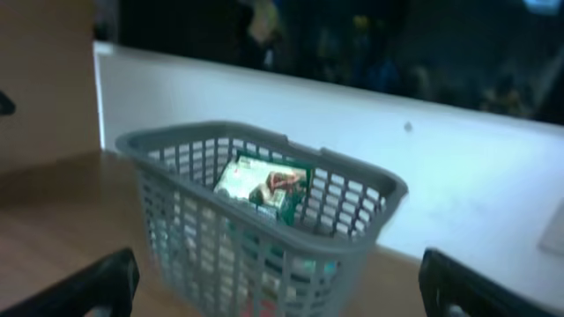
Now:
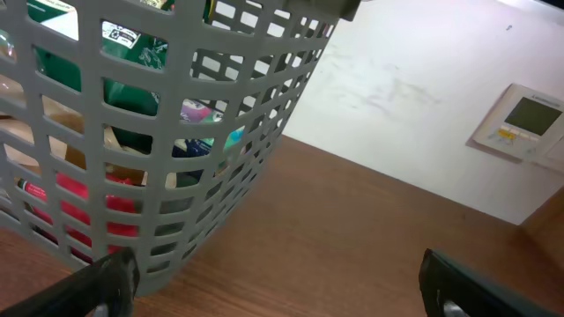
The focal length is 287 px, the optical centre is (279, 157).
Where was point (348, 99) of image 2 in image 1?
[416, 213]
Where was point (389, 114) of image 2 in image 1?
[455, 224]
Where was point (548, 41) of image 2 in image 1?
out of view
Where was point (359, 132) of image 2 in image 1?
[430, 238]
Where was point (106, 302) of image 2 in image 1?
on the gripper
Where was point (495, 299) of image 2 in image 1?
on the gripper
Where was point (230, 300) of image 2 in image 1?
out of view
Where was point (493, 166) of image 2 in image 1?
out of view
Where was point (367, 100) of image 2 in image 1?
[432, 213]
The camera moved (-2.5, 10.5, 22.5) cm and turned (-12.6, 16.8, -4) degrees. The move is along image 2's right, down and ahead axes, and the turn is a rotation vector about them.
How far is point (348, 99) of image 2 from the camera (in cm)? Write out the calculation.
Same point in image 1: (416, 213)
Lens distortion: small
With the camera's turn undone = (416, 213) rotated by (12.6, -16.8, 4) degrees = (320, 152)
Shift in y = 152 − 99 = 53 px
Pixels from centre = 152 − 157 = -5 px
Depth = (focal length × move down − pixels from centre × move ahead) ÷ shift = (287 × 10.5 − (-5) × 22.5) ÷ 53 = (3013.5 − (-112.5)) ÷ 53 = 3126 ÷ 53 = 59.0 cm
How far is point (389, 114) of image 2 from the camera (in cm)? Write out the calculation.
Same point in image 1: (455, 224)
Lens distortion: small
With the camera's turn undone = (455, 224) rotated by (12.6, -16.8, 4) degrees = (349, 163)
Shift in y = 163 − 114 = 49 px
Pixels from centre = 163 − 157 = 6 px
Depth = (focal length × move down − pixels from centre × move ahead) ÷ shift = (287 × 10.5 − 6 × 22.5) ÷ 49 = (3013.5 − 135) ÷ 49 = 2878.5 ÷ 49 = 58.7 cm
